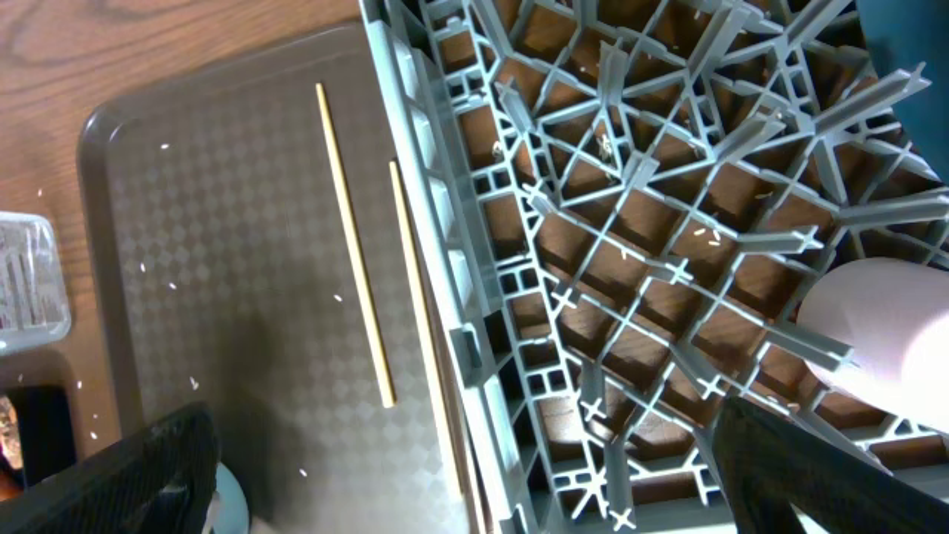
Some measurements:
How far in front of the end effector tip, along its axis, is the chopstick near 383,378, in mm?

208 millimeters

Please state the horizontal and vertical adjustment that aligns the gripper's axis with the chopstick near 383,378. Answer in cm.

Left: 6.4 centimeters / down: 14.7 centimeters

